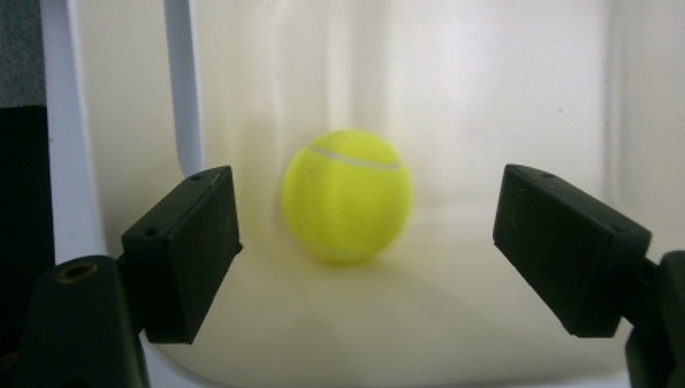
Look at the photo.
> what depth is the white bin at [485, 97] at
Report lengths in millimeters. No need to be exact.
221 millimeters
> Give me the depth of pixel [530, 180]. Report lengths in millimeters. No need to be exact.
94 millimeters
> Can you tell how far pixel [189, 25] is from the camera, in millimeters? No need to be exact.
202 millimeters
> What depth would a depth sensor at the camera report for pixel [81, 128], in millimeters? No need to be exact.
217 millimeters
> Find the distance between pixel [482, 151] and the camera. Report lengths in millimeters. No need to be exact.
221 millimeters
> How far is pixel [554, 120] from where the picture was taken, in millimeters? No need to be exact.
222 millimeters
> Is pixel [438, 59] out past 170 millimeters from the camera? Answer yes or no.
yes
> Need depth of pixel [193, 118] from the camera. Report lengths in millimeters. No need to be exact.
217 millimeters
